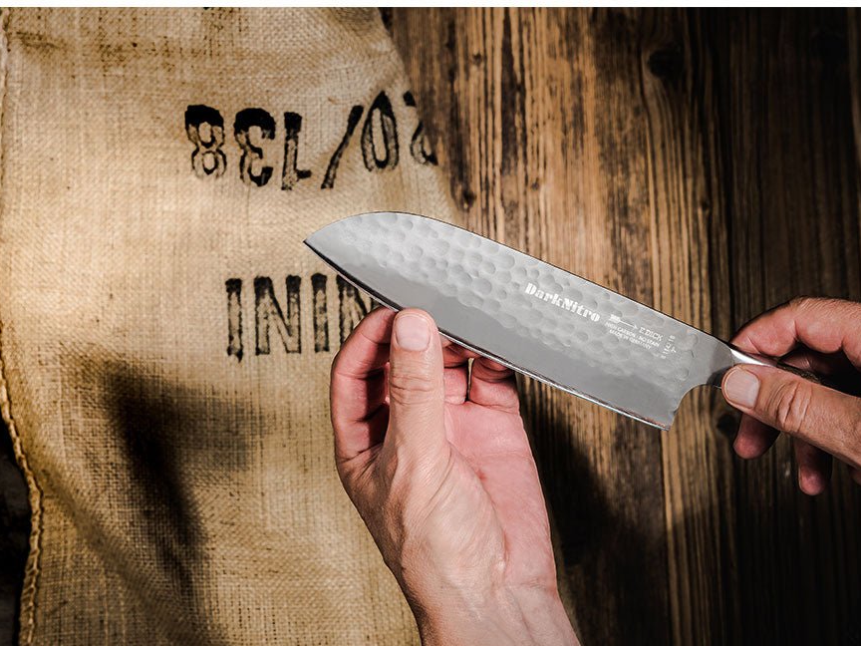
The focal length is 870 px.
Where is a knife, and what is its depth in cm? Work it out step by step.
Position in the image: (528, 311)
Endpoints: (317, 231), (795, 371)
Apparent size = √((795 − 317)² + (371 − 231)²) = 498 px
Actual size ≈ 21.0 cm
Distance = focal length × actual size ÷ apparent size = 870 × 21.0 ÷ 498 = 36.7 cm
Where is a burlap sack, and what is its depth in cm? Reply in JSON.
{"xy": [188, 328], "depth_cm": 43.1}
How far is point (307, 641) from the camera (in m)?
0.435
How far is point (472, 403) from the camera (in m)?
0.434
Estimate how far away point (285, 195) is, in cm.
43.2
